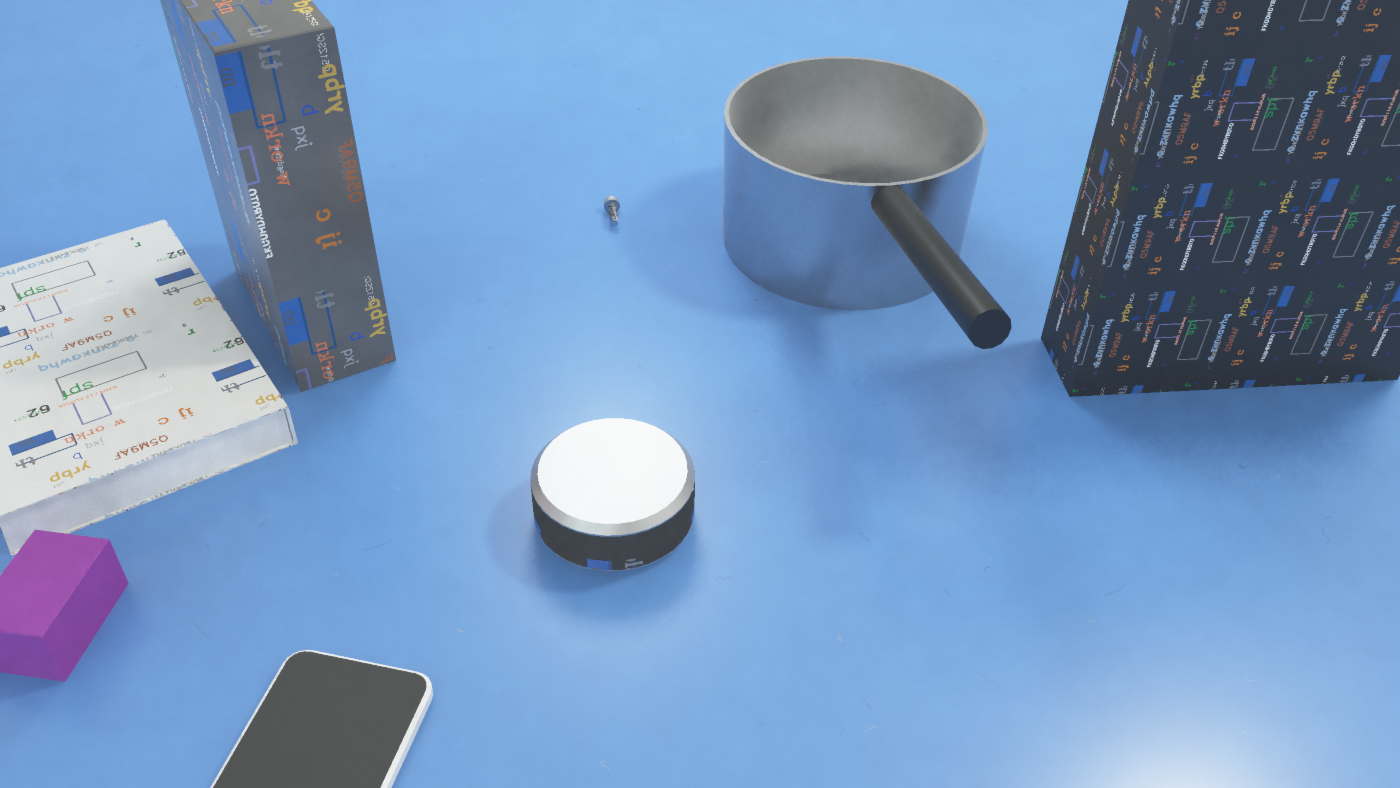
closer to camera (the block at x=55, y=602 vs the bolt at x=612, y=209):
the block
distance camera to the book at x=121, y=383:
68.6 centimeters
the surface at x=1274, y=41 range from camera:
59.2 centimeters
